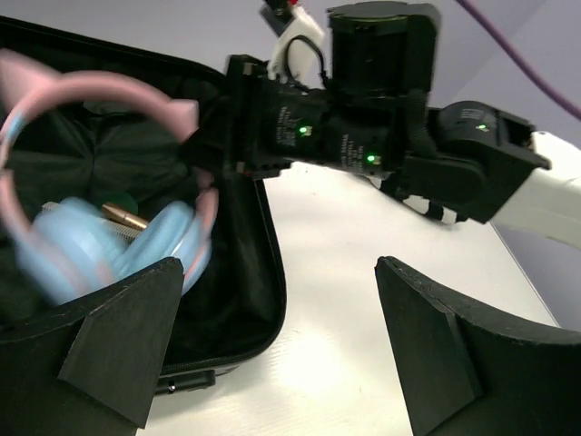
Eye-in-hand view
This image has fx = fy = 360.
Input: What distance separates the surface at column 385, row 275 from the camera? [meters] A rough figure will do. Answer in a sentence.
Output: The range from the camera to the surface at column 385, row 275 is 0.14 meters.
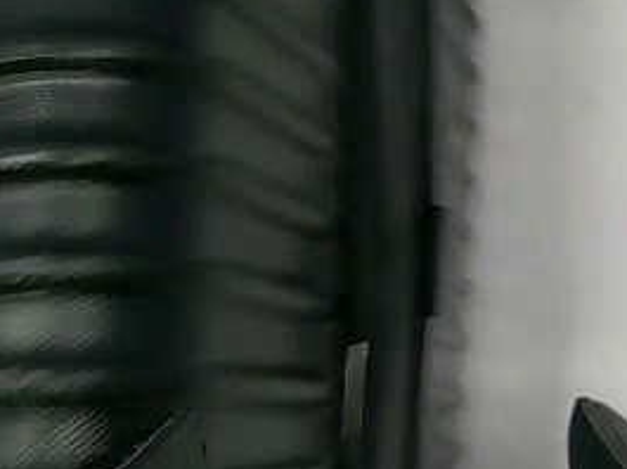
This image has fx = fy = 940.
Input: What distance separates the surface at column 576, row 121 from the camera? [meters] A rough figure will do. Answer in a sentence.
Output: The range from the camera to the surface at column 576, row 121 is 0.35 meters.
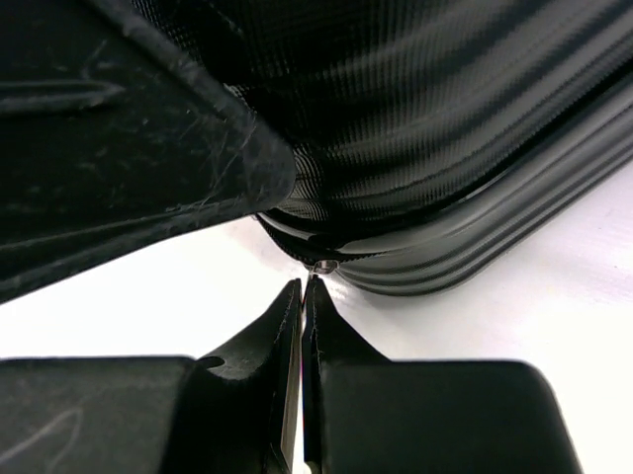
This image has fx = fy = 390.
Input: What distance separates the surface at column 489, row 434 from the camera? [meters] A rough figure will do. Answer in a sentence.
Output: The range from the camera to the surface at column 489, row 434 is 0.03 meters.
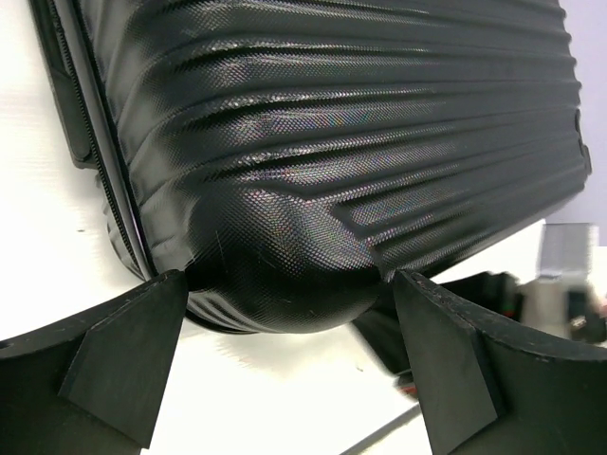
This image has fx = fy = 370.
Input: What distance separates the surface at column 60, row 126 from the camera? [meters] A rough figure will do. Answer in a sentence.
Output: The range from the camera to the surface at column 60, row 126 is 0.28 meters.
